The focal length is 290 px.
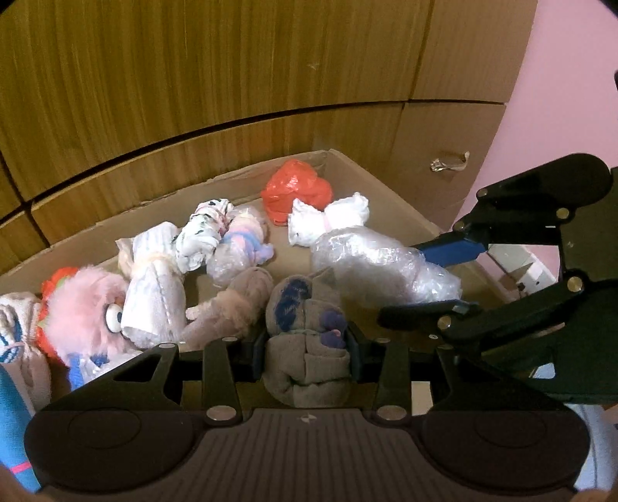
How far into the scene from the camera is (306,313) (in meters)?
0.125

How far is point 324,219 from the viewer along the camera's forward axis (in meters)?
0.186

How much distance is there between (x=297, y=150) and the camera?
0.677 feet

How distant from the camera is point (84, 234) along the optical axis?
0.502 feet

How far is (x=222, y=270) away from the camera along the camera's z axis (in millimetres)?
160

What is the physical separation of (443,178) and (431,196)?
3.1 centimetres

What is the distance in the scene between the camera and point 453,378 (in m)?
0.071

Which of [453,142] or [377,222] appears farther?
[453,142]

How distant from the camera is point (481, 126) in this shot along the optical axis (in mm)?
306

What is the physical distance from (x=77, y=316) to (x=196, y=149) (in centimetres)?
12.1

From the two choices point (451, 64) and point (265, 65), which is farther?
point (451, 64)

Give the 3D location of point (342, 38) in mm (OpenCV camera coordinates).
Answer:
(22, -146, 149)

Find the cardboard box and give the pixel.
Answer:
(390, 193)

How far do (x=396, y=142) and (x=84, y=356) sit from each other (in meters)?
0.290

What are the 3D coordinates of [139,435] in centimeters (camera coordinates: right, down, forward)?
(-3.7, 3.8, 4.8)

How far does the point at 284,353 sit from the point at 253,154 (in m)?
0.139

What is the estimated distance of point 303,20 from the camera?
129 millimetres
